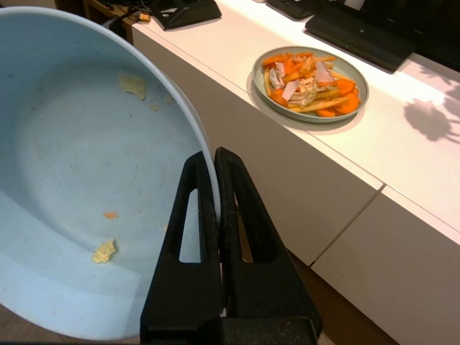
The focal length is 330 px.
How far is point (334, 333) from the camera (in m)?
0.726
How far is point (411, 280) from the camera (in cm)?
50.6
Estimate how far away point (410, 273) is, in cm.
49.9
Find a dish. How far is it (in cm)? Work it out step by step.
Pixel: (311, 85)
Endpoints: (253, 69), (366, 100)
Size in the image = sqrt((366 - 253)^2 + (100 - 69)^2) = 117 px
True size: about 19.7 cm
Depth = focal length * true size / size in the image = 330 * 19.7 / 117 = 55.6 cm
